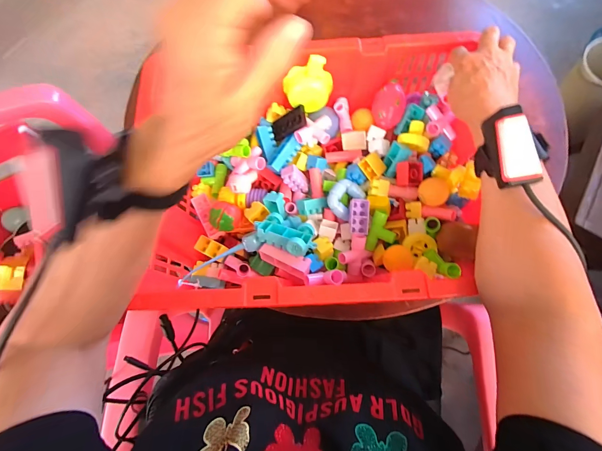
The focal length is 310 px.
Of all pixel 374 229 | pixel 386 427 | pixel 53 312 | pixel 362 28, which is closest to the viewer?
pixel 53 312

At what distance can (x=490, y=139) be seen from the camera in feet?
0.954

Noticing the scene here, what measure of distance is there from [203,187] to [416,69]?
46.6cm

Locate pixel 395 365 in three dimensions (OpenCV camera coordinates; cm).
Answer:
(13.5, 20.1, 43.9)

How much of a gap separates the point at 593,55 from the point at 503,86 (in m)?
0.923

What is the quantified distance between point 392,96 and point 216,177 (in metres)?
0.296

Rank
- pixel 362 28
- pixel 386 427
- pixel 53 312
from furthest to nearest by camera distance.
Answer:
1. pixel 362 28
2. pixel 386 427
3. pixel 53 312

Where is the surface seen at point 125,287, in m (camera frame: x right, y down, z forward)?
(-0.146, 0.051, 0.255)

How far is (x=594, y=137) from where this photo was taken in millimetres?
800

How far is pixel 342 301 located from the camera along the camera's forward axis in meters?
0.312

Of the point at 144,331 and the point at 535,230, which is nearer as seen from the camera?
the point at 535,230

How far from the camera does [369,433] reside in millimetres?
255

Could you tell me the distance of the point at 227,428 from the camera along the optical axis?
0.249m

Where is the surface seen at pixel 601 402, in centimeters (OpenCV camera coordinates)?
(20.4, 12.1, 20.8)

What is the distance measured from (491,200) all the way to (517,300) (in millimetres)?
100

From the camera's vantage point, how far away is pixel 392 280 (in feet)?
1.037

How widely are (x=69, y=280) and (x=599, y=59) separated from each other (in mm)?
1361

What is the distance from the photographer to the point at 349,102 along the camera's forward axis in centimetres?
49.3

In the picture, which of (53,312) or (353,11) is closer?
(53,312)

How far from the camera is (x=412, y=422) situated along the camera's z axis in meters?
0.273

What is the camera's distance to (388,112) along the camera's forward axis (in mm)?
457

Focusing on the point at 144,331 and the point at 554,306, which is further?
the point at 144,331

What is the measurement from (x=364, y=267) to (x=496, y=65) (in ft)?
0.941
